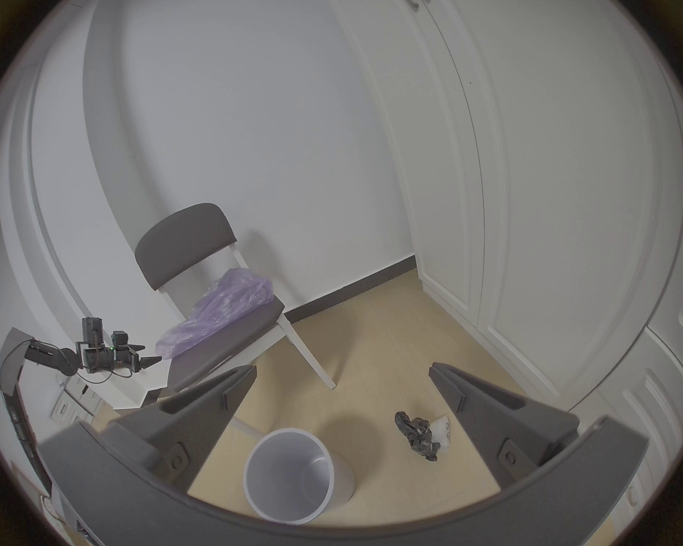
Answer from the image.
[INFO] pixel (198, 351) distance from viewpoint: 41 cm
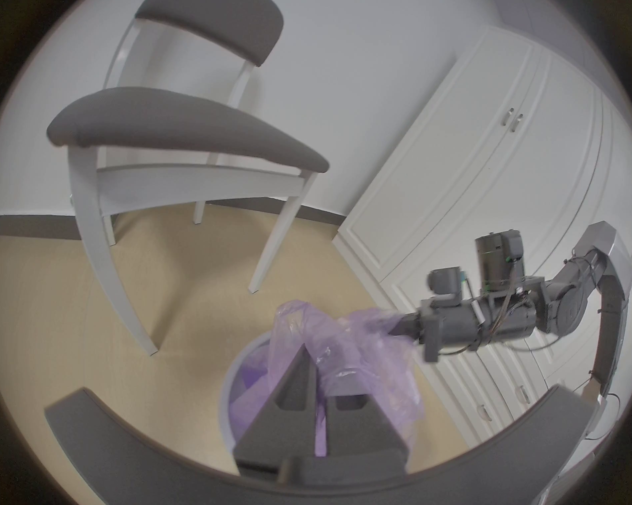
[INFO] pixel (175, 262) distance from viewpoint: 44 cm
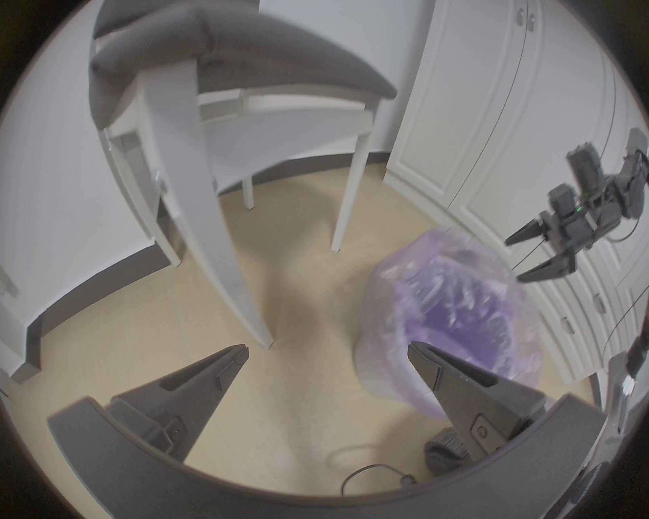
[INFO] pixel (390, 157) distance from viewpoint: 81 cm
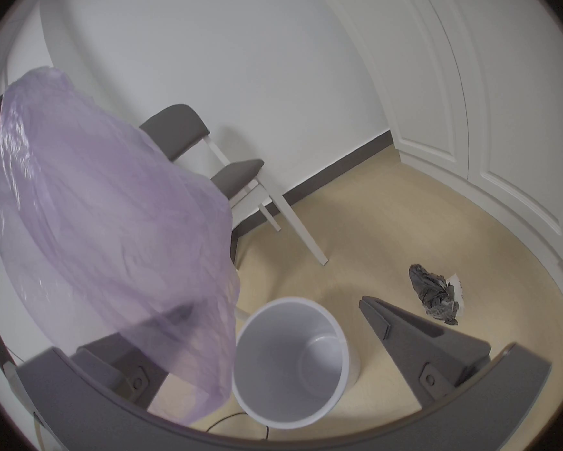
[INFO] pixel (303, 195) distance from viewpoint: 98 cm
